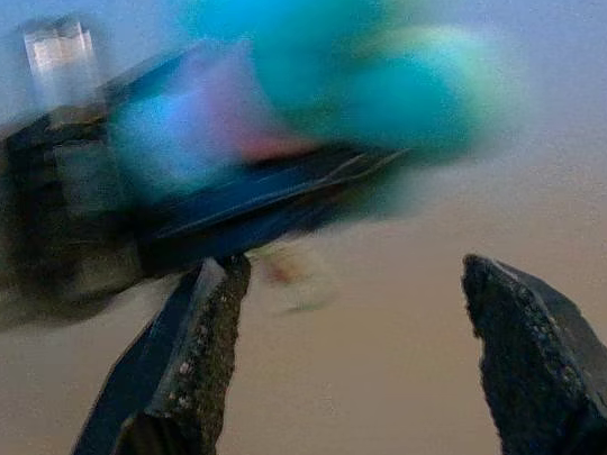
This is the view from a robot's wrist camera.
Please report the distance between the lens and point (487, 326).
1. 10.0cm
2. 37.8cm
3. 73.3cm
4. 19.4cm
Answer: 1
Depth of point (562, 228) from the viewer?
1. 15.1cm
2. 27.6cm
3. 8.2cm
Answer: 2
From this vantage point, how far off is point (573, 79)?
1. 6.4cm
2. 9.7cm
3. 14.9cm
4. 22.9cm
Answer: 4
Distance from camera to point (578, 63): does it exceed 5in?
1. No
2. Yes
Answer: 2
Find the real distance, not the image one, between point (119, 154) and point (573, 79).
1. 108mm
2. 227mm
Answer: 2
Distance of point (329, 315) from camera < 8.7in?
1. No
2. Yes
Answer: 1
